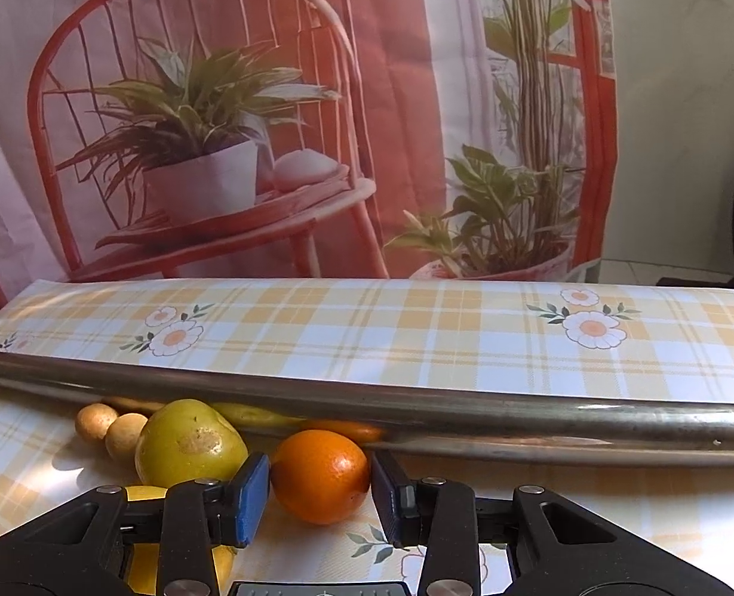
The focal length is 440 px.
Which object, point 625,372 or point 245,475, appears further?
point 625,372

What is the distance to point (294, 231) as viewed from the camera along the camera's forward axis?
58.1 cm

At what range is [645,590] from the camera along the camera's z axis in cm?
4.7

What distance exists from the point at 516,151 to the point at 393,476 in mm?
659

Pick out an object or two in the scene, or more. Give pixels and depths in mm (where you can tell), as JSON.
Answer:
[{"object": "lemon", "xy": [147, 494]}, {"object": "small orange", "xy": [321, 476], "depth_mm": 147}, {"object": "green-yellow fruit", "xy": [189, 444], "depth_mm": 151}, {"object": "steel pole", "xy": [400, 411], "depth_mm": 170}]

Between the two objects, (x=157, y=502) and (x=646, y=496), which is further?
(x=646, y=496)

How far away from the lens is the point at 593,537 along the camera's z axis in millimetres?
67

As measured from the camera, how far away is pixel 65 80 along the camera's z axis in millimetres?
383

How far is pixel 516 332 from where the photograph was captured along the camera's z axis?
24.6 centimetres

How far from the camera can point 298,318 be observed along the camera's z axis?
285mm

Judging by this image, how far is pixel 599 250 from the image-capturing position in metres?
0.848

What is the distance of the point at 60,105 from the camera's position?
0.395 meters

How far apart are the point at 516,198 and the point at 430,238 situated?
16.6 cm

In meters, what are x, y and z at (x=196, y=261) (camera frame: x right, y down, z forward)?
(-0.220, -0.052, 0.553)

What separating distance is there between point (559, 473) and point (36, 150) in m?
0.589

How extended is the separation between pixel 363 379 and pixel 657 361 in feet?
0.546

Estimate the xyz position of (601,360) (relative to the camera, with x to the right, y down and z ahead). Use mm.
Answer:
(127, 30, 216)

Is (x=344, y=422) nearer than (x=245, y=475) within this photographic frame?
No
